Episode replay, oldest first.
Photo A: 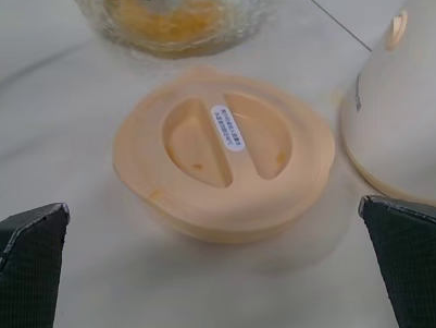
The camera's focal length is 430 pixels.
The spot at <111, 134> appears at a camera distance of 292mm.
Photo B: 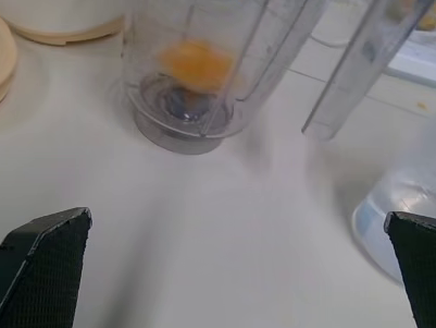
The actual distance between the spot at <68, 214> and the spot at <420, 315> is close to 78mm.
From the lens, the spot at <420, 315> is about 92mm away.
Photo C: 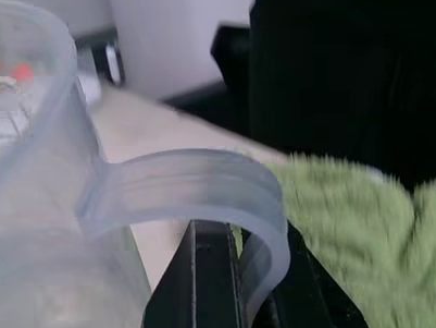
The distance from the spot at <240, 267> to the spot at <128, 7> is 870mm.
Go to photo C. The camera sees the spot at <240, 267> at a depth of 70mm.
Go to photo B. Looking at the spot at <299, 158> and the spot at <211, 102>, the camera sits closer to the spot at <211, 102>.
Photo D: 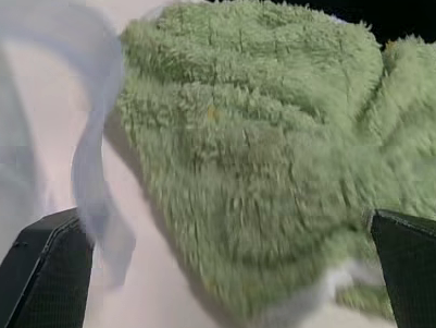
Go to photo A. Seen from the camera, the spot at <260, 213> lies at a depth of 245mm.
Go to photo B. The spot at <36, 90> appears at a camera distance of 312mm.
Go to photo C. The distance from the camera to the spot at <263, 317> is 65mm.
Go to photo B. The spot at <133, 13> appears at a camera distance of 273mm.
